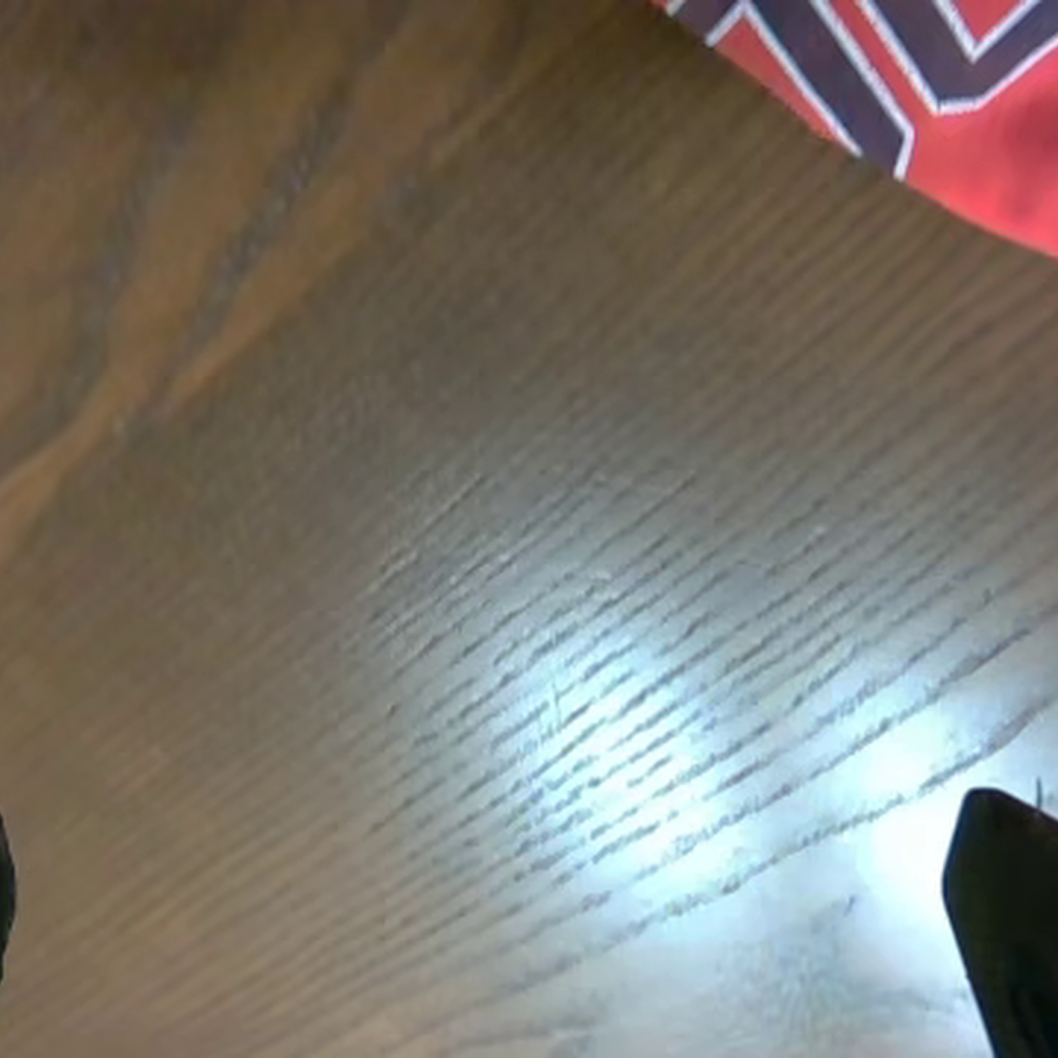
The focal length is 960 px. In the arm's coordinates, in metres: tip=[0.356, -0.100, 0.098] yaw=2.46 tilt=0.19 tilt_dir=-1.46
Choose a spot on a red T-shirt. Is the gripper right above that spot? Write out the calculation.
Red T-shirt: at (1044, 107)
Going straight down, the gripper lands at: (544, 540)
Error right in the picture: about 0.080 m
Error up in the picture: about 0.082 m
Picture right, in the arm's axes = (cos(yaw), sin(yaw)) = (cos(2.46), sin(2.46)) = (-0.777, 0.630)
Picture up, in the arm's axes = (-sin(yaw), cos(yaw)) = (-0.630, -0.777)
Move = error right * picture right + error up * picture up = 0.080 * (-0.777, 0.630) + 0.082 * (-0.630, -0.777) = (-0.114, -0.013) m
Target = tip + move = (0.356, -0.100) + (-0.114, -0.013) = (0.242, -0.113) m
Distance to move = sqrt((-0.114)^2 + (-0.013)^2) = 0.115 m
Lined up (within 0.02 m)? 0.115 >= 0.02, so no
